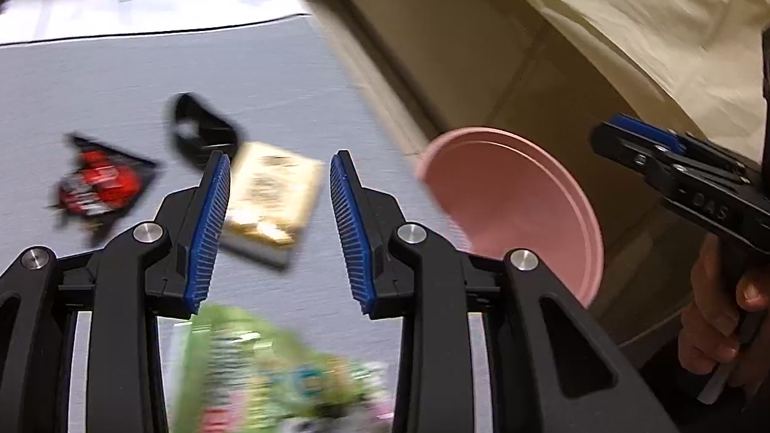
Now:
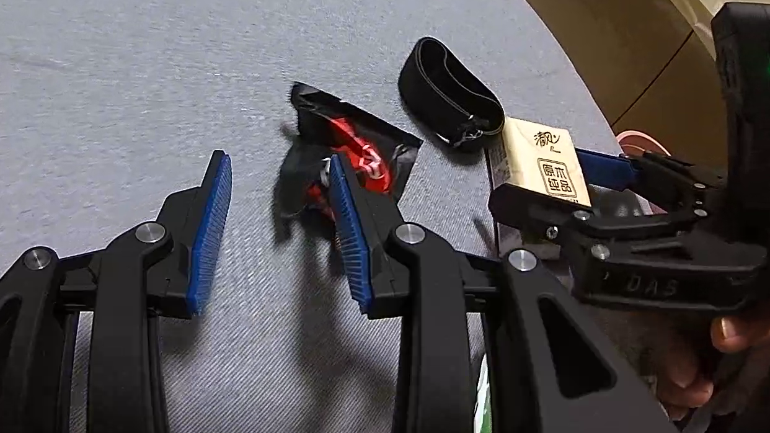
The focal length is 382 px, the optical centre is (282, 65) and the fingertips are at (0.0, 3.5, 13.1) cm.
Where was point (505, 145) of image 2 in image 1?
[235, 167]
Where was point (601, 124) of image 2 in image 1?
[368, 133]
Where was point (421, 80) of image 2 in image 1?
[173, 124]
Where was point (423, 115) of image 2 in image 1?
[174, 147]
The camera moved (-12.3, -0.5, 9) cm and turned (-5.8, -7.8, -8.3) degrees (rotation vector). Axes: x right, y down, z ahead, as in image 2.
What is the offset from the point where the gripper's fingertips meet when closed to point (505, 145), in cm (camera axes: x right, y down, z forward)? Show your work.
Same point in image 1: (235, 167)
Lens distortion: too large to triangulate
Depth ~ 16.7 cm
Right of the camera ~ 11.3 cm
Down from the camera ~ 4.1 cm
Offset = (right, down, depth) - fingertips = (11.3, 4.1, 16.7) - (0.0, 3.5, 13.1) = (11.3, 0.6, 3.6) cm
Would the fingertips close on that exact spot? no
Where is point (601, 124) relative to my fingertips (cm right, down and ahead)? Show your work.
Same point in image 1: (368, 133)
Lens distortion: too large to triangulate
Depth ~ 20.4 cm
Right of the camera ~ 23.3 cm
Down from the camera ~ 4.4 cm
Offset = (right, down, depth) - fingertips = (23.3, 4.4, 20.4) - (0.0, 3.5, 13.1) = (23.3, 0.9, 7.3) cm
Would the fingertips close on that exact spot? no
